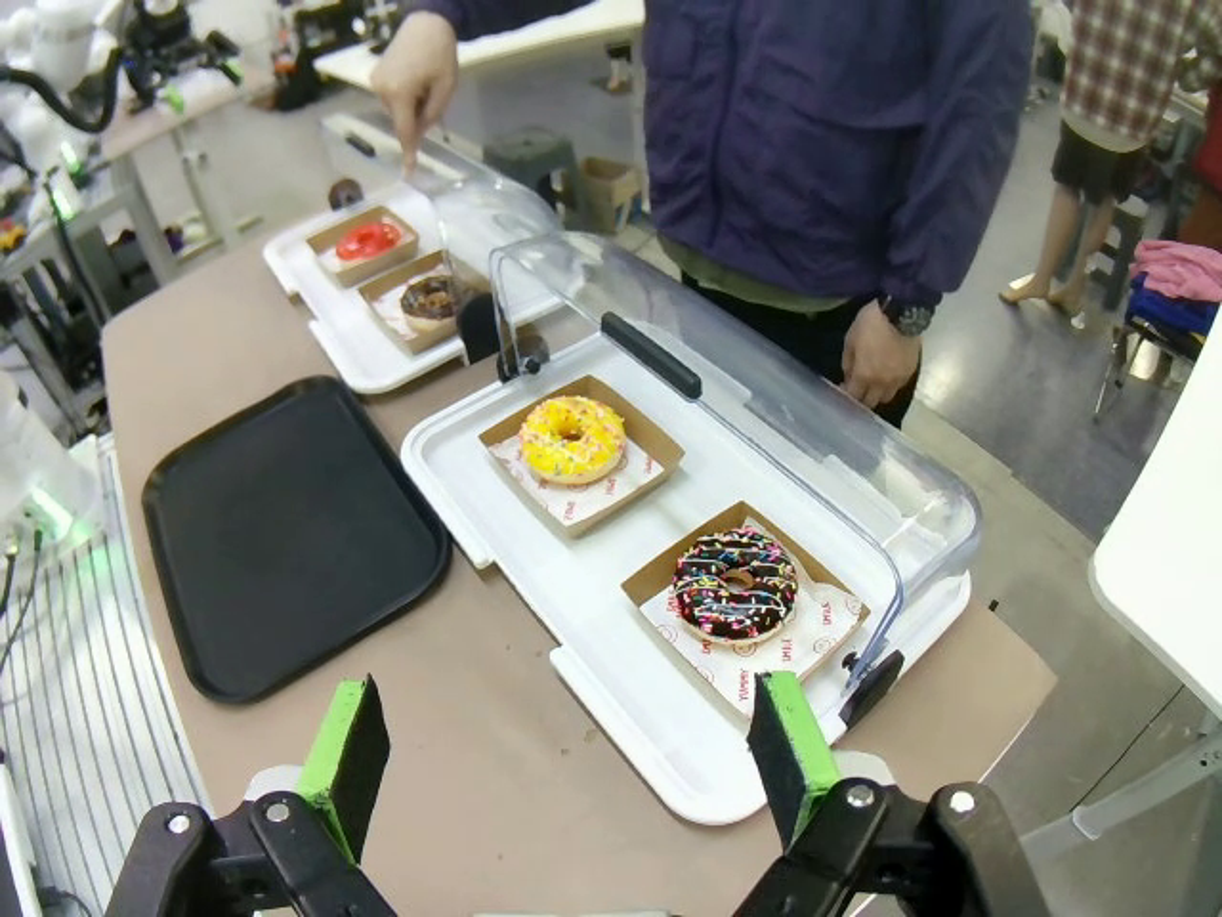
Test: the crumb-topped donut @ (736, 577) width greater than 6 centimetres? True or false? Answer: true
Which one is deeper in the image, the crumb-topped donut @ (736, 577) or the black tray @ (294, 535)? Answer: The more distant is the black tray.
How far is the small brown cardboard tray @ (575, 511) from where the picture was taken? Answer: About 58.5 centimetres from the camera.
